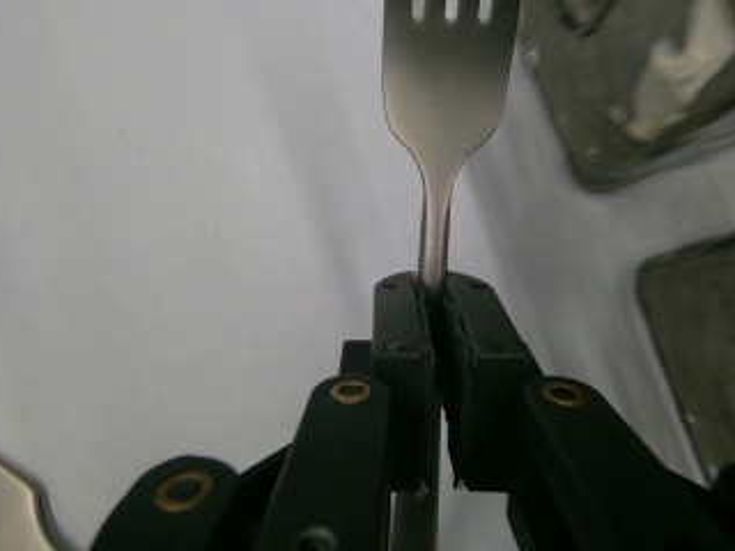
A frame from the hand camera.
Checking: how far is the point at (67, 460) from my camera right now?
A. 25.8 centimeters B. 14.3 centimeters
B
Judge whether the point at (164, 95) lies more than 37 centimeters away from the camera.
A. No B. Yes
A
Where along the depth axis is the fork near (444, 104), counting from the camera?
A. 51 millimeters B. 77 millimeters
B
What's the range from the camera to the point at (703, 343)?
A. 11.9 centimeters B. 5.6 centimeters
A
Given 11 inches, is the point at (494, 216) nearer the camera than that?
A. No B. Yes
B
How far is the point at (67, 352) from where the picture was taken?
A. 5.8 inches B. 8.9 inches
A
